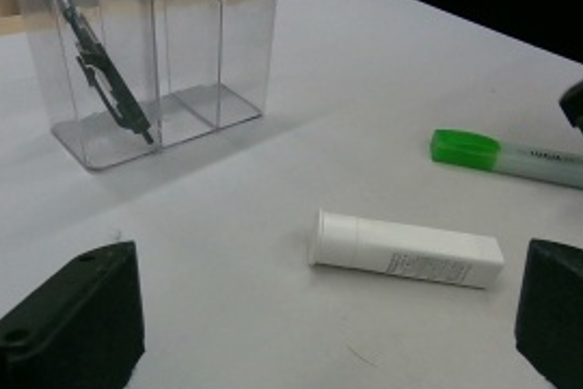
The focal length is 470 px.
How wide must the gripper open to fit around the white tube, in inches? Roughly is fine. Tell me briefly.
The breadth of the white tube is about 1 inch.
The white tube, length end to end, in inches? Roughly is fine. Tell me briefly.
A ruler laid along the white tube would read about 3 inches.
